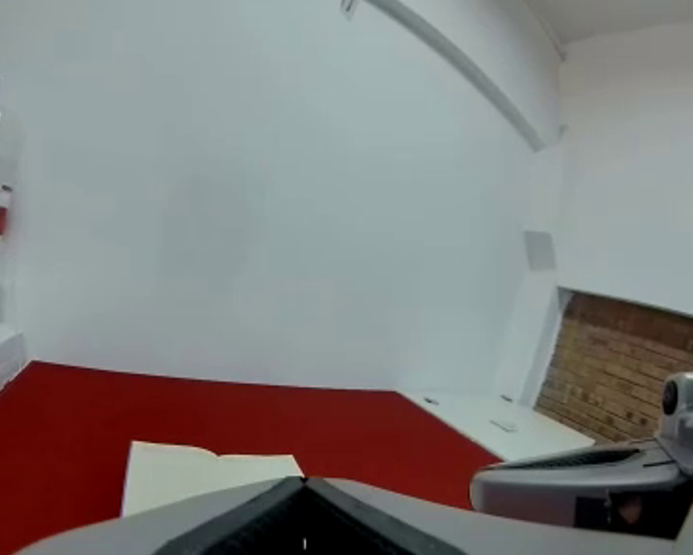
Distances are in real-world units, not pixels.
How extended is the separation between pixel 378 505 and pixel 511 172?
1626 millimetres

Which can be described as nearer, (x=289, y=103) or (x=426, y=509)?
(x=426, y=509)

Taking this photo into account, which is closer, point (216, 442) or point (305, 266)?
point (216, 442)

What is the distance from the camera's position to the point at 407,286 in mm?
1057

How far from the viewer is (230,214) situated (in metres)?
0.72

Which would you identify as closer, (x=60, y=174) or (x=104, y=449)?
(x=104, y=449)

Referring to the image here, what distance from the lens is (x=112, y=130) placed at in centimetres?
55.0

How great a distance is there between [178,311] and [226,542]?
73.6 centimetres

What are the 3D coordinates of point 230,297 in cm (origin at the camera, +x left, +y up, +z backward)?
(30.9, -4.8, -73.5)

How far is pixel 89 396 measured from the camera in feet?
1.44

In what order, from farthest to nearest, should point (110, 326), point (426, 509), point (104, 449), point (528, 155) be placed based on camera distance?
point (528, 155) > point (110, 326) > point (104, 449) > point (426, 509)

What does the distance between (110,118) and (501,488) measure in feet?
2.99

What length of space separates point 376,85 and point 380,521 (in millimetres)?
1122

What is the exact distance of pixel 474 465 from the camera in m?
0.62

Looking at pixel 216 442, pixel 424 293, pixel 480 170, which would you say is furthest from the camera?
pixel 480 170

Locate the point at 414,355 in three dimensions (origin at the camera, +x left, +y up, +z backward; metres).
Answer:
(-0.275, -0.300, -1.119)

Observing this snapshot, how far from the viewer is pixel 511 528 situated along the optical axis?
0.166 feet

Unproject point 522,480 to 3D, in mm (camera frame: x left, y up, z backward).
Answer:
(-87, -90, -108)

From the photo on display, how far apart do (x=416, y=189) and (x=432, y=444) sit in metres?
0.82

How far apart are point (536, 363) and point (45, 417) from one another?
1.95 meters

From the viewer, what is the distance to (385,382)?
1.05 m

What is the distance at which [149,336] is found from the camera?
2.055ft

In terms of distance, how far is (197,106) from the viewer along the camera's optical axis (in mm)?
653
